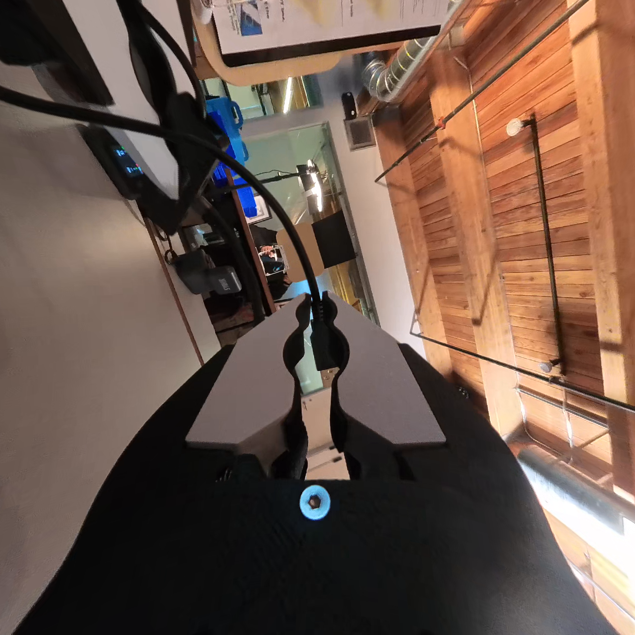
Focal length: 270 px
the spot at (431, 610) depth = 0.04 m.
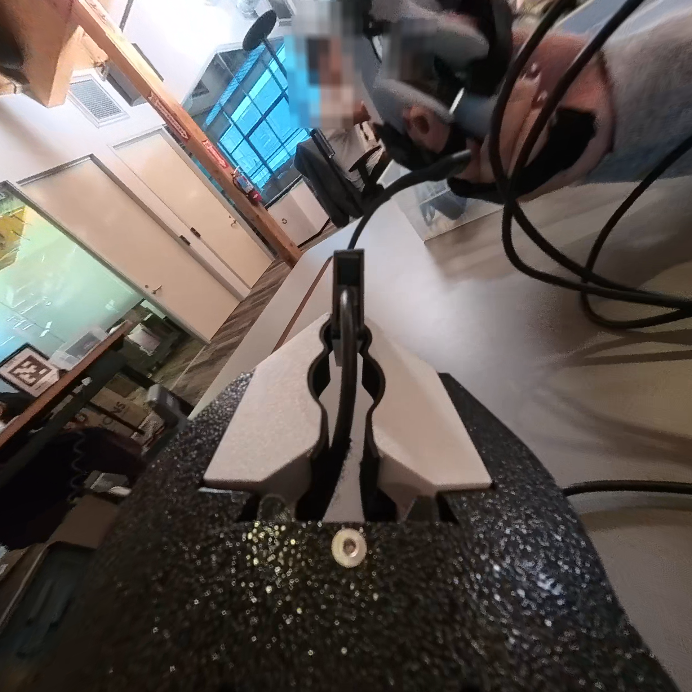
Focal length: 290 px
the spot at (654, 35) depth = 0.15 m.
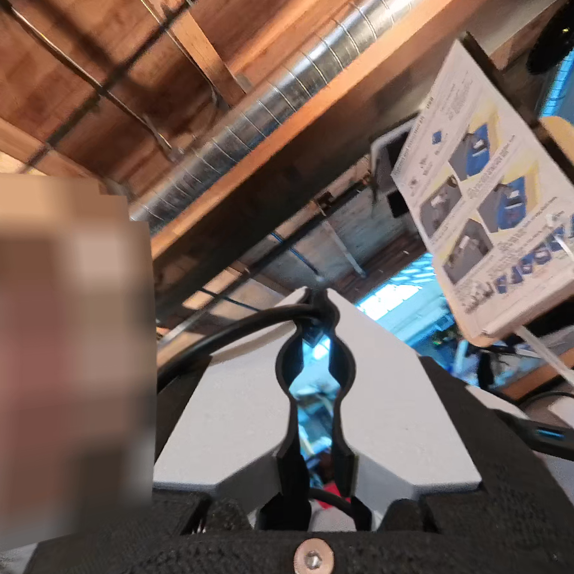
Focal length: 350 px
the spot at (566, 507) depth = 0.05 m.
